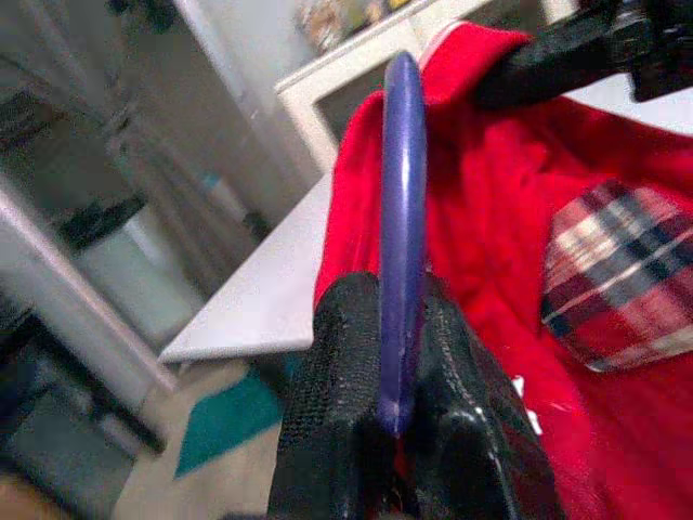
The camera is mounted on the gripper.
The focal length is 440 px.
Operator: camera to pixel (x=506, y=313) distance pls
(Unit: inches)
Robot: It's roughly 8 in from the lens.
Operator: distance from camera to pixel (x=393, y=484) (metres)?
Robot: 0.06 m from the camera.
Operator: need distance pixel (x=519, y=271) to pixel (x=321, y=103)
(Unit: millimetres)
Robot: Straight line: 921 mm.
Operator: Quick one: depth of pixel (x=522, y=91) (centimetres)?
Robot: Close to 19 cm.
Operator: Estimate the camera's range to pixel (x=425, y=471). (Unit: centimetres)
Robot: I'd estimate 6 cm.
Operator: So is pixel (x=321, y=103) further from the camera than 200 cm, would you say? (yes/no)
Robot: no
